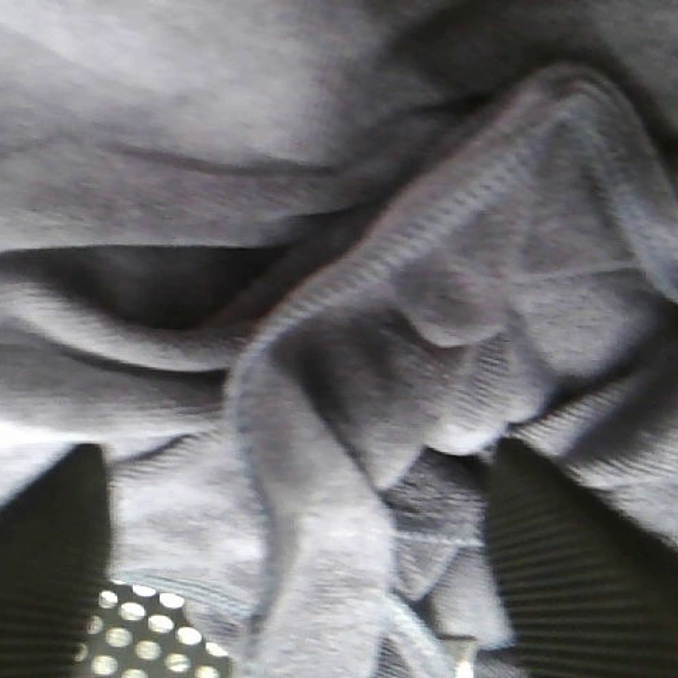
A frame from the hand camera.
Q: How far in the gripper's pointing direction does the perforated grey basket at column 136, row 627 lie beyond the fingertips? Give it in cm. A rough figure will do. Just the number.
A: 7
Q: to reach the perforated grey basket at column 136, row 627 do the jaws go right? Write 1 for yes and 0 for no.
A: 0
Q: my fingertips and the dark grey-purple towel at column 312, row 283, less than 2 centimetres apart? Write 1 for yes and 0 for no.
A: 0
